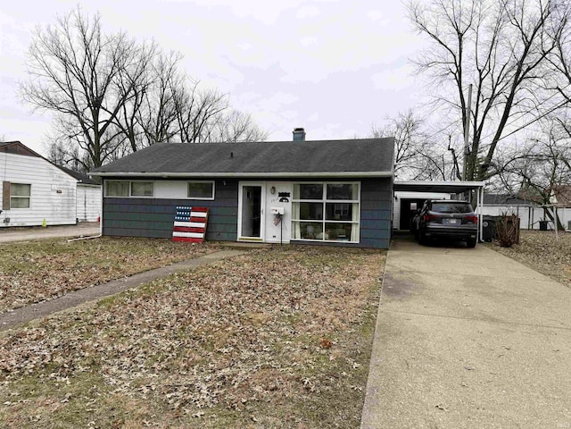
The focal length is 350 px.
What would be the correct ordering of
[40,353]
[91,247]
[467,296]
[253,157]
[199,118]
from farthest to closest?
[199,118] > [253,157] > [91,247] > [467,296] > [40,353]

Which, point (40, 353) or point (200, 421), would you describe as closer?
point (200, 421)

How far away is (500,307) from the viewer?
4.76 meters

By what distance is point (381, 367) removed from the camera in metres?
2.89

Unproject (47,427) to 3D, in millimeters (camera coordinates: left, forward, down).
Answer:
(1388, 2059, 1242)

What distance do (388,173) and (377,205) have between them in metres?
1.13

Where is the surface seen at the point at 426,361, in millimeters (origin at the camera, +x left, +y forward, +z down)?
(-1217, 3037, 1264)

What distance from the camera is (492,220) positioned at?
541 inches

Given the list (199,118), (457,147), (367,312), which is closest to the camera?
(367,312)

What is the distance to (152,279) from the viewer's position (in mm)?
6262

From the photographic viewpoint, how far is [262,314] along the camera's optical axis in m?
4.33

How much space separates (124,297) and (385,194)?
25.6 ft

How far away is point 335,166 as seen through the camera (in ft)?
35.0

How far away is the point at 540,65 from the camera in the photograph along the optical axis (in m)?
19.1

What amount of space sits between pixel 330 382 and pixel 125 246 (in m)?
9.50

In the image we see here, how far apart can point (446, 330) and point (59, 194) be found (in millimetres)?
18940

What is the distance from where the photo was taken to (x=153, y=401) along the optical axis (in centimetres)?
236

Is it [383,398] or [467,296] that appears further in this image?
[467,296]

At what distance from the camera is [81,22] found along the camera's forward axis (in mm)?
25297

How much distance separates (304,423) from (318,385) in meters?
0.47

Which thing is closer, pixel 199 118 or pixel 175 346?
pixel 175 346

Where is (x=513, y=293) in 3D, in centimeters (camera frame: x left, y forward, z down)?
(-356, 551, 123)

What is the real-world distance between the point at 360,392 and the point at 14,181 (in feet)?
59.4
